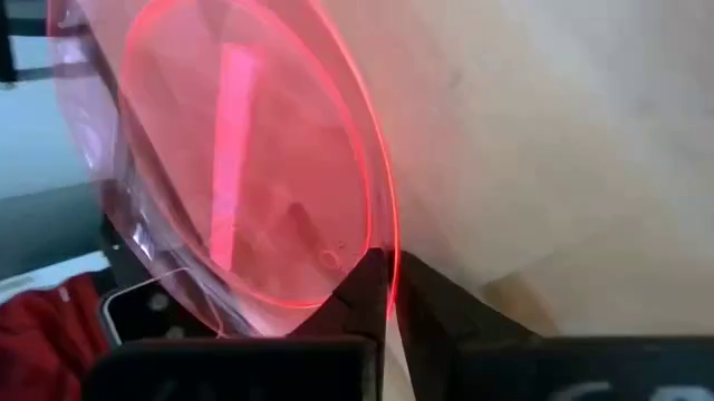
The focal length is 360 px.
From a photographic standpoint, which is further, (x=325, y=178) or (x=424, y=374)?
(x=325, y=178)

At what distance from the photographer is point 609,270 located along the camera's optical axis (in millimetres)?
70

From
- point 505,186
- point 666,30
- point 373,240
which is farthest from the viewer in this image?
point 373,240

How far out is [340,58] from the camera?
0.324ft

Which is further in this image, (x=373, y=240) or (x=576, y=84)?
(x=373, y=240)

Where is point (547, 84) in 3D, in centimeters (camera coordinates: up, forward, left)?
(2.2, 6.8, -3.5)

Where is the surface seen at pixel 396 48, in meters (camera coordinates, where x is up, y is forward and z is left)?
(0.036, 0.086, -0.008)

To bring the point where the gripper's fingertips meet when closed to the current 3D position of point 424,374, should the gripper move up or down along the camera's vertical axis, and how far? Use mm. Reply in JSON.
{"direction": "down", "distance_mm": 20}

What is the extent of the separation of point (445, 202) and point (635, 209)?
0.038m

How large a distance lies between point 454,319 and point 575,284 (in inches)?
1.18

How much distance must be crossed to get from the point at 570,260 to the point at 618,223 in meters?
0.012

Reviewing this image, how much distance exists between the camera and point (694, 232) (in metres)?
0.060

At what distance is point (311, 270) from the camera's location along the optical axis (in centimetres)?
13.0

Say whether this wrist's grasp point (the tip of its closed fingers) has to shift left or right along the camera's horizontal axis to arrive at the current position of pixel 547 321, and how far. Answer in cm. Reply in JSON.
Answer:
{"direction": "right", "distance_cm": 3.0}

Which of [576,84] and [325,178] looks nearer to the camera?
[576,84]

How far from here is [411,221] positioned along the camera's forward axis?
0.096 m

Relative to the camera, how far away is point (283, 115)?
0.119 meters

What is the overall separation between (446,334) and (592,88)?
0.050 m

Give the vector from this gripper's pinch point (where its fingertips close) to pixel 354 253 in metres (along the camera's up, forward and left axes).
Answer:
(0.002, 0.005, 0.014)

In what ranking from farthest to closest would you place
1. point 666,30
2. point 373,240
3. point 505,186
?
point 373,240 > point 505,186 > point 666,30

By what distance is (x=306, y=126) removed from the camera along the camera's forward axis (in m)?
0.114

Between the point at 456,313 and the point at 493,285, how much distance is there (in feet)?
0.081

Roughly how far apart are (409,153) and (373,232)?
2.8 cm

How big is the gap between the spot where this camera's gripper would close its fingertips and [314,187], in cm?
3.7

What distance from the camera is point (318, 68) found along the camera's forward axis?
104 mm

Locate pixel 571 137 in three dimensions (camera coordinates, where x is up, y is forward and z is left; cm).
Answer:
(1.2, 6.8, -3.9)

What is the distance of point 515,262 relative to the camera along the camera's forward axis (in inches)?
3.20
